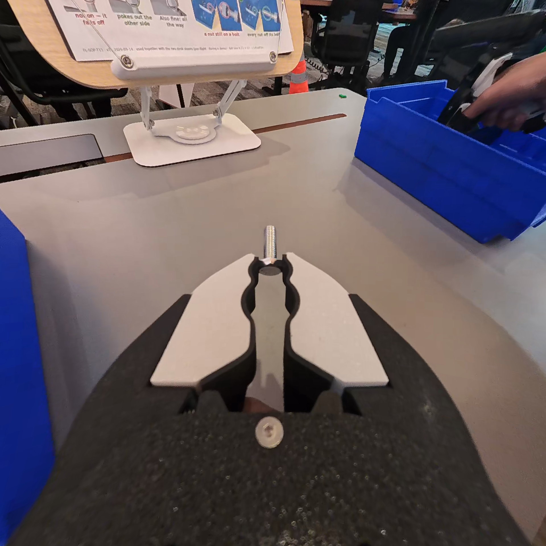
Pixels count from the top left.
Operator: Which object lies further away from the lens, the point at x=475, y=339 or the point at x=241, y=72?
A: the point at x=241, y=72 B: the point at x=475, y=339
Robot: A
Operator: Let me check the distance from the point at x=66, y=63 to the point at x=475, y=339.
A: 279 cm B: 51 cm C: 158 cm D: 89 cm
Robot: B
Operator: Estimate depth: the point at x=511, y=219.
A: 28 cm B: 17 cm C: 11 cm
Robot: A
